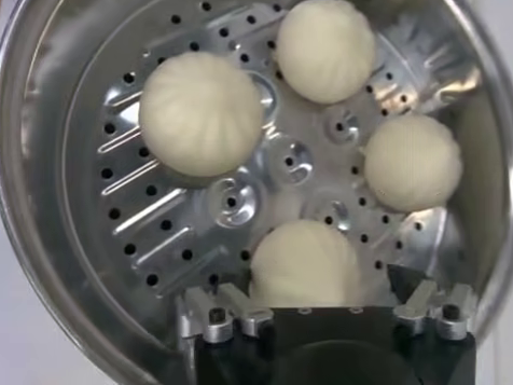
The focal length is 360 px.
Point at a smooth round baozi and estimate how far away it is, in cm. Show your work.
Pixel: (200, 107)
Edges: (146, 81), (253, 148)
Span in the image = √((253 - 146)² + (148 - 81)²) = 126 px
Physical span ≈ 7.2 cm
Distance from the camera = focal length × physical span / span in the image = 360 × 7.2 / 126 = 20.6 cm
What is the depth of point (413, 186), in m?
0.257
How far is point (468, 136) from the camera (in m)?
0.270
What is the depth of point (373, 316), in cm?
16.0
